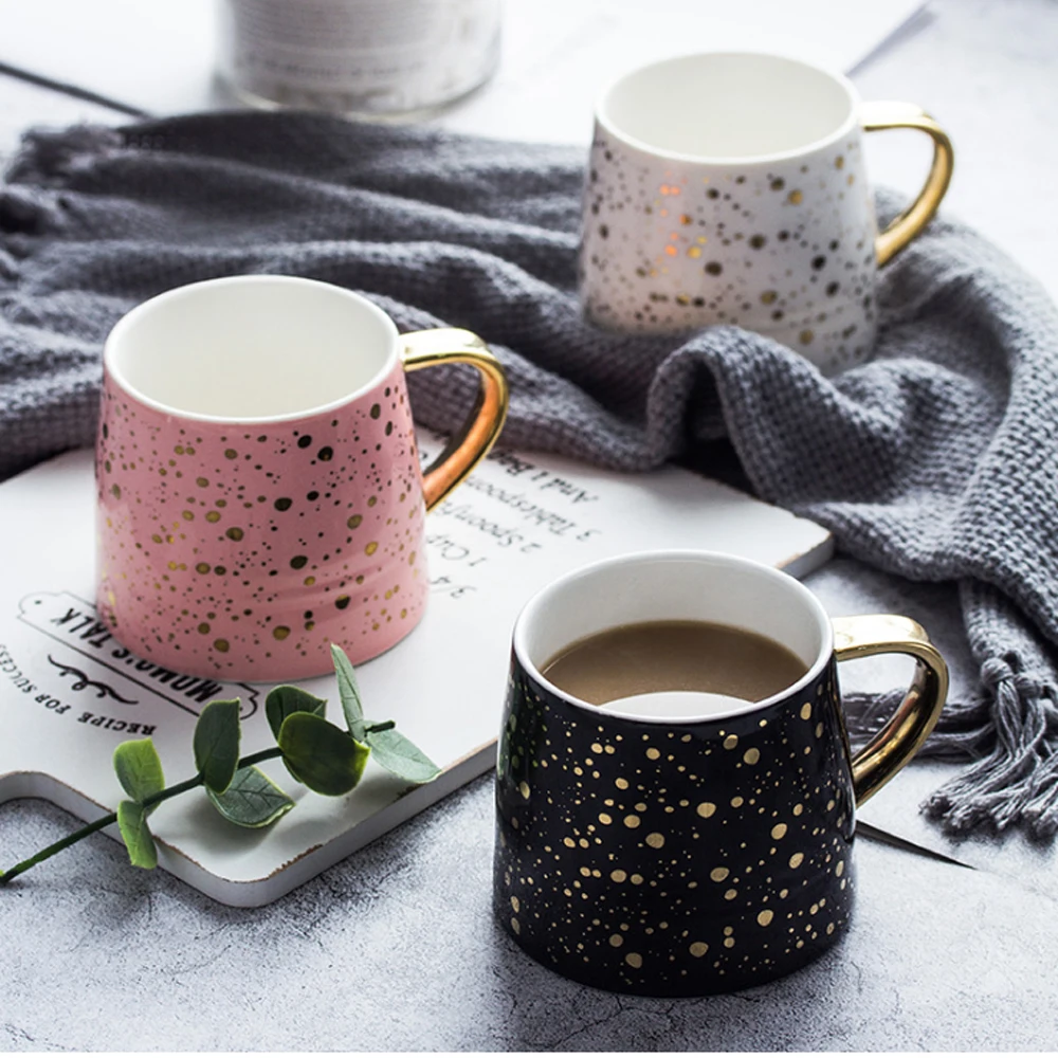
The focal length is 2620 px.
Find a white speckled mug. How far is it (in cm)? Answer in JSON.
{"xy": [742, 204], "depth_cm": 82.2}
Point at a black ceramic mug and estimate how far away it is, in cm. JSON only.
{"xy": [691, 786], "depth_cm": 60.1}
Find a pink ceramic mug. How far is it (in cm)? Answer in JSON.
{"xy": [271, 475], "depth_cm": 70.0}
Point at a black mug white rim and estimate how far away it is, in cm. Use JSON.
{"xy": [693, 559], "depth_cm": 65.8}
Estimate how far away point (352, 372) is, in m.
0.776
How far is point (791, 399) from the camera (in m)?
0.825
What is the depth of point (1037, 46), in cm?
115.1
